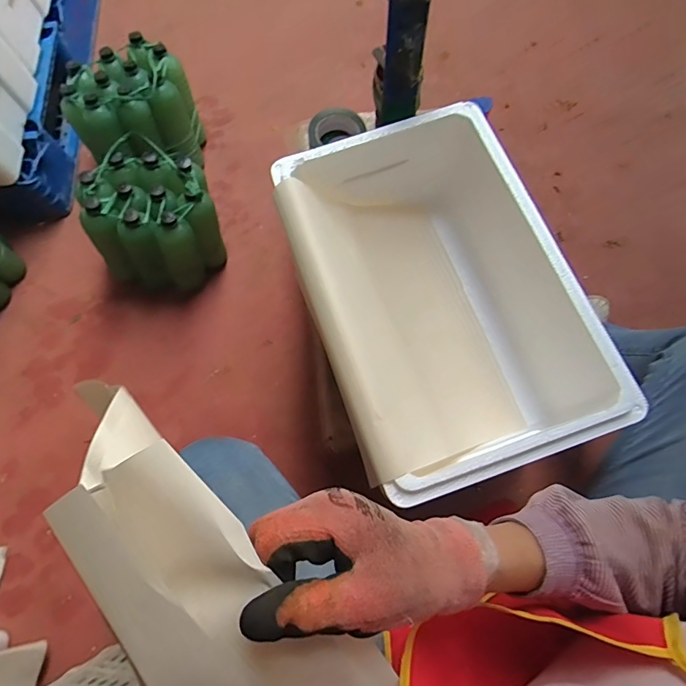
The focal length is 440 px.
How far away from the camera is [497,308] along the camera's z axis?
2.189ft

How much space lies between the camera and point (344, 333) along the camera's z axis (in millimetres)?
512

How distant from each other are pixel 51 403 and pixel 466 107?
100.7 cm

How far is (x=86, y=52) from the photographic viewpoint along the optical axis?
115.9 cm

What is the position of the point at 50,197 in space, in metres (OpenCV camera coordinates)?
(-0.689, -0.343, 1.045)

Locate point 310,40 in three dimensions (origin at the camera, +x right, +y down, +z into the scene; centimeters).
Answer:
(-9.4, -87.7, 128.8)

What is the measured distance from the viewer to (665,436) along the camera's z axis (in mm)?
514

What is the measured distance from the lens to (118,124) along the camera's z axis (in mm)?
952

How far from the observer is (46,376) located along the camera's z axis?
3.277 feet

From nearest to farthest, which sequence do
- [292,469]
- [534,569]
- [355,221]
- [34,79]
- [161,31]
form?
[534,569] < [355,221] < [292,469] < [34,79] < [161,31]

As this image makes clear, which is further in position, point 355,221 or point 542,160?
point 542,160

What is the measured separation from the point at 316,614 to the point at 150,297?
3.068 feet

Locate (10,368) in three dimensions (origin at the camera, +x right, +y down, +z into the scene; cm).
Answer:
(-75.0, 5.9, 100.2)

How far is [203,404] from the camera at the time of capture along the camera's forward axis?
0.97m

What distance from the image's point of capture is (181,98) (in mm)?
984

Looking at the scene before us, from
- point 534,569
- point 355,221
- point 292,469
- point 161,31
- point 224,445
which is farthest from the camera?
point 161,31

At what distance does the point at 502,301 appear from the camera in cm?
65.6

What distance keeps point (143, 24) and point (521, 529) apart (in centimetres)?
154.8

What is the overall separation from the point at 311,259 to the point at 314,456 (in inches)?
19.07

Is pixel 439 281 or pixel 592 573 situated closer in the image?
pixel 592 573

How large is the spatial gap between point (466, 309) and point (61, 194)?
997mm

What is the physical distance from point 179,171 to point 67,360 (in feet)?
1.64

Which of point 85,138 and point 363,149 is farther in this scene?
point 85,138
